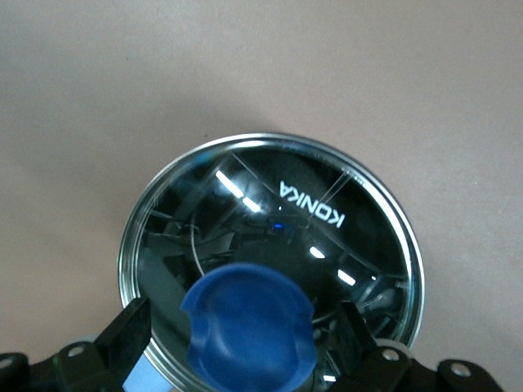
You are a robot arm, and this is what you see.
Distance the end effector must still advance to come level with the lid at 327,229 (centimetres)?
2.2 cm
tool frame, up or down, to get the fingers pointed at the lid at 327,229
Up
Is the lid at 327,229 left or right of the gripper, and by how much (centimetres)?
Right by 4.7 cm
